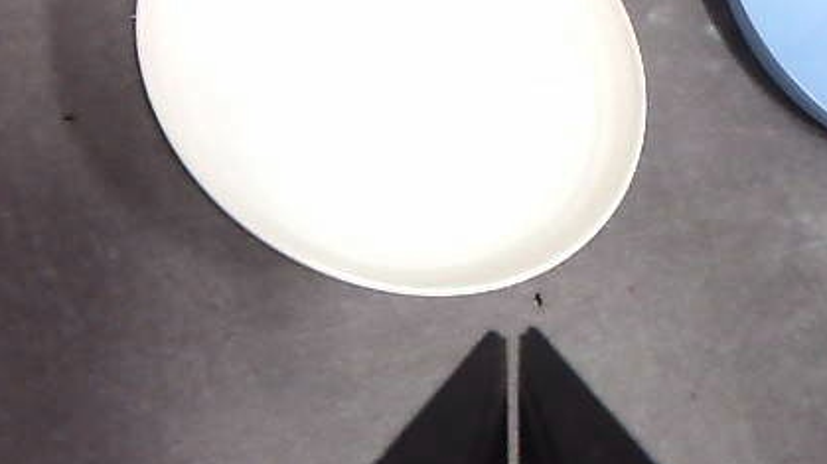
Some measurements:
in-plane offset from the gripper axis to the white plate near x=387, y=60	5.4 cm to the left, then 2.9 cm down
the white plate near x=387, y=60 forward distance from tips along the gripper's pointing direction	25.9 cm
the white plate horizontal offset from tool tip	5.4 cm to the left
